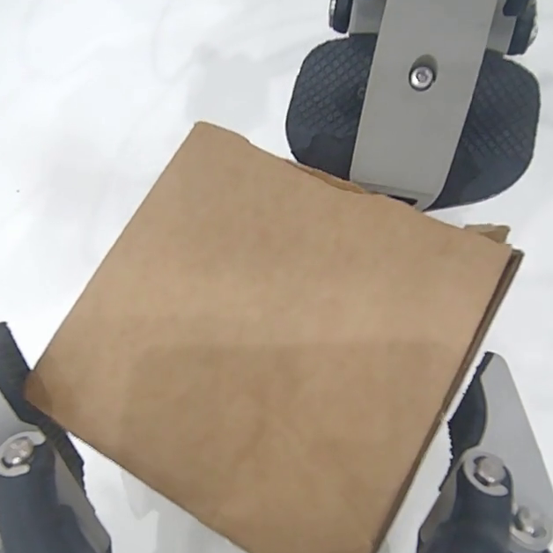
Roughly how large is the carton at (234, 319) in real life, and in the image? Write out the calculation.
Actual size ≈ 7.8 cm
Edges: (107, 254), (438, 425)
Size in the image = √((438 − 107)² + (425 − 254)²) = 373 px
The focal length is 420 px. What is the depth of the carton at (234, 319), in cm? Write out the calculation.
Distance = focal length × actual size / size in the image = 420 × 7.8 / 373 = 8.8 cm
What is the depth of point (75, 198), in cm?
20.4
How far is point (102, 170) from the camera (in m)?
0.21
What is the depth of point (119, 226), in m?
0.20
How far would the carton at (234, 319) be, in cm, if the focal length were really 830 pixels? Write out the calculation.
Distance = focal length × actual size / size in the image = 830 × 7.8 / 373 = 17.4 cm
